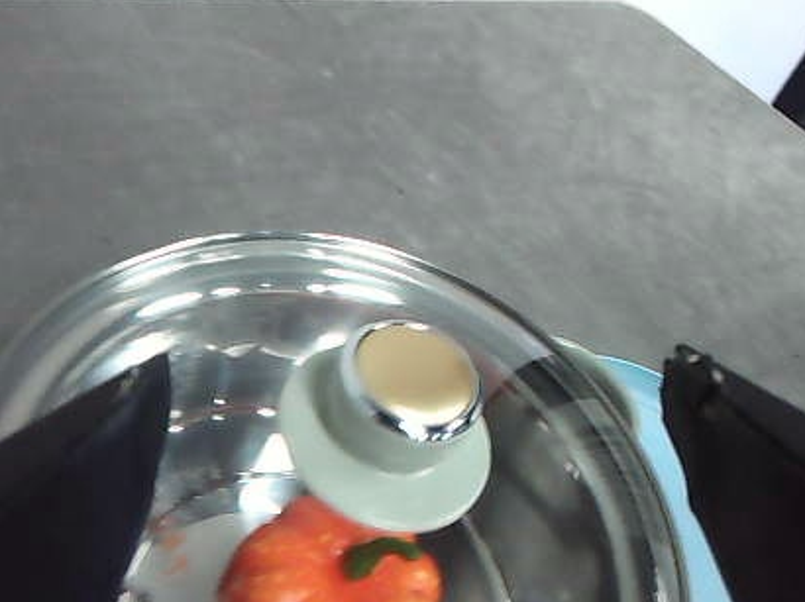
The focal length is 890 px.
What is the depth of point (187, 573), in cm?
34.8
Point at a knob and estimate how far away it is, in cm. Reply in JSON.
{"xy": [407, 404], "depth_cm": 26.2}
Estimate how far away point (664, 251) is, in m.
0.743
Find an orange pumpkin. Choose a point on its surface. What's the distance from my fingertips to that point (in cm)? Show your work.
Where the fingertips would meet: pixel (420, 378), depth ≈ 13.3 cm
Orange pumpkin: pixel (324, 599), depth ≈ 29.9 cm
Forward = object depth - fingertip depth = 29.9 - 13.3 = 16.6 cm
Right of the fingertips ≈ -3.2 cm
Down from the fingertips ≈ 10.7 cm
Total distance = √(forward² + right² + down²) = √(16.6² + (-3.2)² + 10.7²) = 20.0 cm
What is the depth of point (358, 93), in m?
0.778
